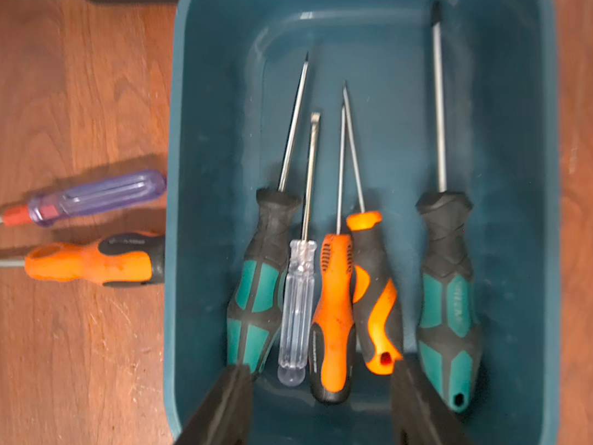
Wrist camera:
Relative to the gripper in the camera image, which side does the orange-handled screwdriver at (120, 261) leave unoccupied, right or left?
right

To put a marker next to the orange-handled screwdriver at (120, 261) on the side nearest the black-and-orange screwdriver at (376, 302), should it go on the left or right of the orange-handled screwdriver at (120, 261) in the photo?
right

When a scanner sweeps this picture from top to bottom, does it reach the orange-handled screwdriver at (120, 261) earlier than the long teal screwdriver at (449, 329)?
yes

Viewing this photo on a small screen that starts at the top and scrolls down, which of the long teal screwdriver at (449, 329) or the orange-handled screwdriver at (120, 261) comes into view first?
the orange-handled screwdriver

